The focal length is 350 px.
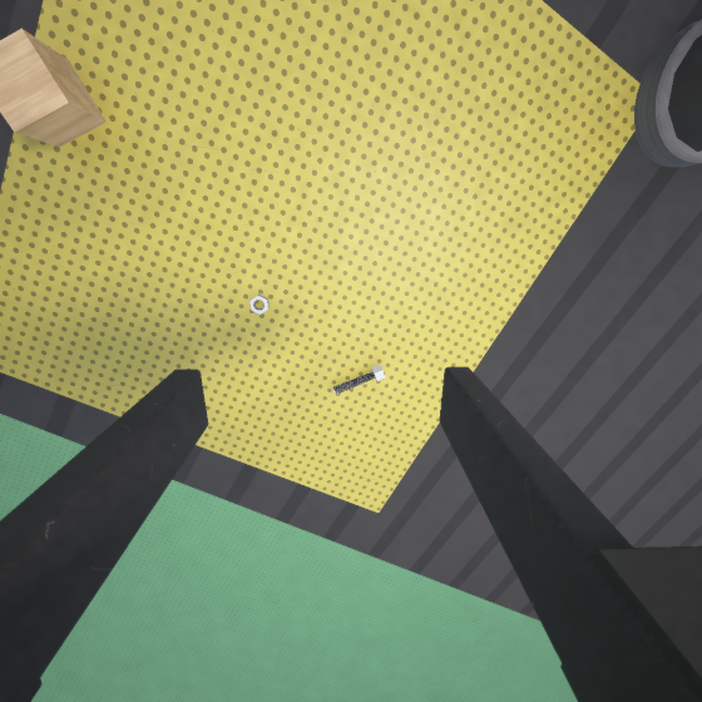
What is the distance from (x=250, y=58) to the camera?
0.728 ft

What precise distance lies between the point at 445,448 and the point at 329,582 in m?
1.306

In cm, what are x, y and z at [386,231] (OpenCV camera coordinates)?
(2.7, -9.1, 26.3)

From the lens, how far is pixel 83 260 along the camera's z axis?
25.3 centimetres

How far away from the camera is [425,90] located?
23.5cm

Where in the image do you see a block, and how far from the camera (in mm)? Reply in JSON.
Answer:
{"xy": [43, 92], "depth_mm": 191}

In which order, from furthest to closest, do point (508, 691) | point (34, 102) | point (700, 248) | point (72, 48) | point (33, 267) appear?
point (508, 691) > point (700, 248) > point (33, 267) > point (72, 48) > point (34, 102)

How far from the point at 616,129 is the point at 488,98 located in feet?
0.328

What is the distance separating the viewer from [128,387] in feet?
0.941

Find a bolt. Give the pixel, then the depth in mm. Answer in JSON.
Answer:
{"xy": [361, 380], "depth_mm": 291}

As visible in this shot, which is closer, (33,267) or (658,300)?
(33,267)

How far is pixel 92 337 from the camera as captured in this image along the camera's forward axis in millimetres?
271

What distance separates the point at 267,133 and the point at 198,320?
0.144 meters

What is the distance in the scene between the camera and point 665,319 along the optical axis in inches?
12.04

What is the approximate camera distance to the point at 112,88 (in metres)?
0.221

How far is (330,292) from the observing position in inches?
10.80

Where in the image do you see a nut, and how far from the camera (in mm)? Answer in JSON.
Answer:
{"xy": [255, 307], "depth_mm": 268}

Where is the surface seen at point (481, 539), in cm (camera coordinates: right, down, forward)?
(14.1, 20.4, 37.4)

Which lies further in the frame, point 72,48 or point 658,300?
point 658,300

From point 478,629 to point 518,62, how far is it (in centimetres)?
194.7
